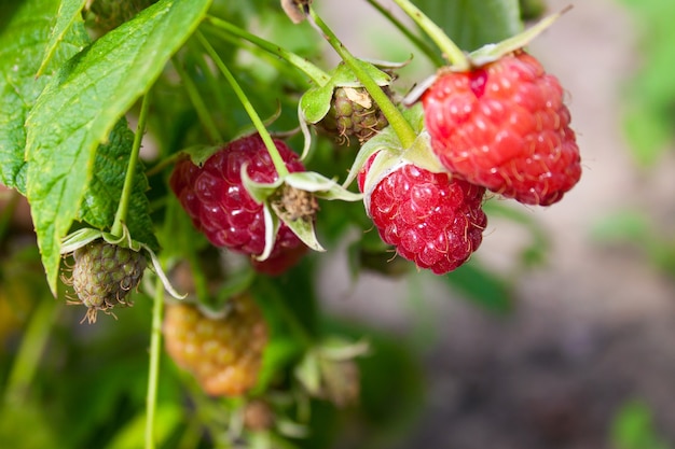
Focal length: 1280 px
> How far apart are the ripe red raspberry at (x=505, y=129) and the green stem at (x=247, y=108) in real space, point to point? [millimetres] No need to be exact. Reply in plain English.
Looks like 40 mm.
> Planning a pinch grasp on the green unripe raspberry at (x=106, y=275): how wide is it? [millimetres] No need to be exact. Reply in plain English.
Close to 11 mm.
> the ripe red raspberry at (x=505, y=129), width
[millimetres] No need to be exact. Reply in plain English.
About 18 mm across.
> Need to know how long the green stem at (x=247, y=108) is before moving on. [millimetres] No need to be exact. Reply in plain English.
Around 25 mm, longest side.
> camera to the ripe red raspberry at (x=505, y=129) distance pls
[millimetres] No need to be exact. Reply in plain English.
I'd estimate 174 mm.
